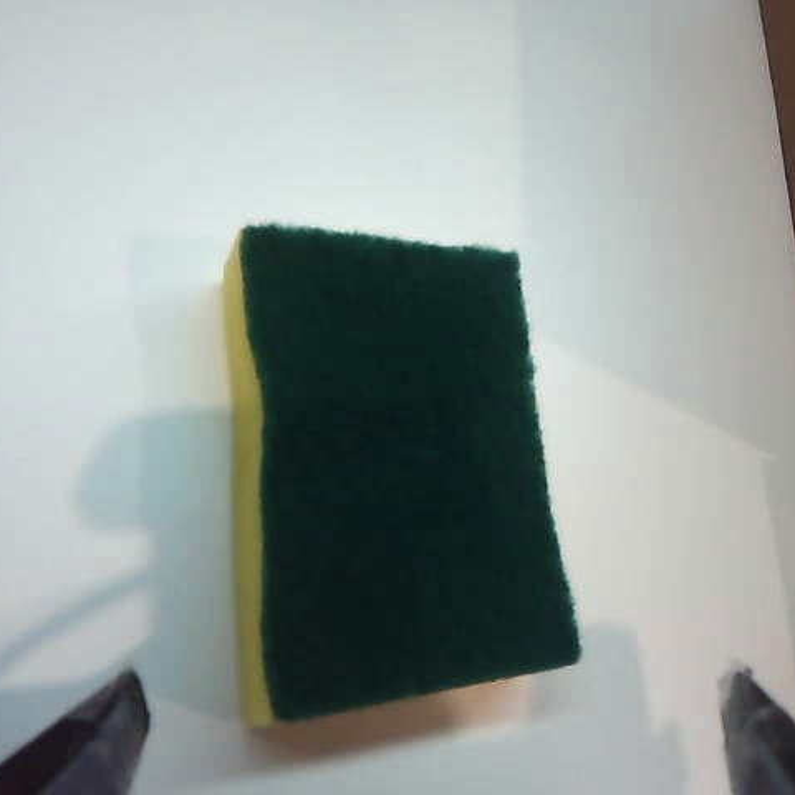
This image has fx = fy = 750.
Prompt: Estimate the straight-line distance from the gripper tips to the sponge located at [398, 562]. Report lengths in centimetres. Digits only.
Response: 6.4

